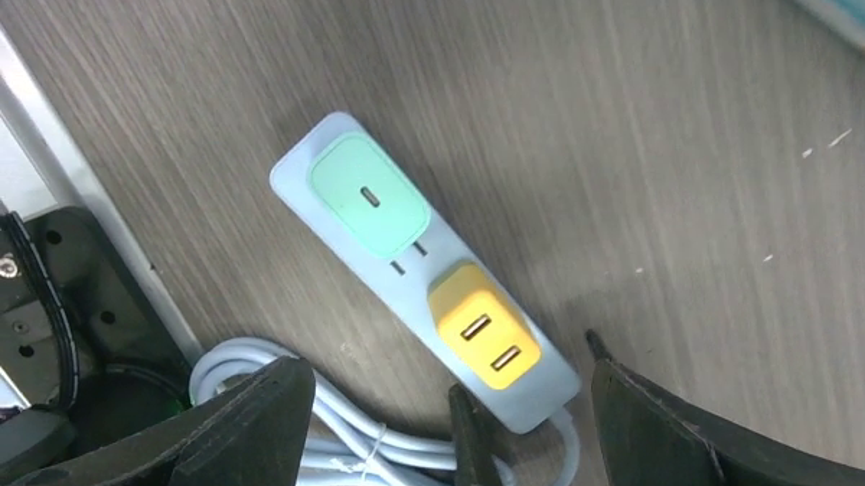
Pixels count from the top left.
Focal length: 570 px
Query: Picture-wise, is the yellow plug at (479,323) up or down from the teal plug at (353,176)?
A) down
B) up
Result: A
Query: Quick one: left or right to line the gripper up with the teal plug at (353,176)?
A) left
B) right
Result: A
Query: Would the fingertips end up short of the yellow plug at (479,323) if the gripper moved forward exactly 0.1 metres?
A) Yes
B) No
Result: B
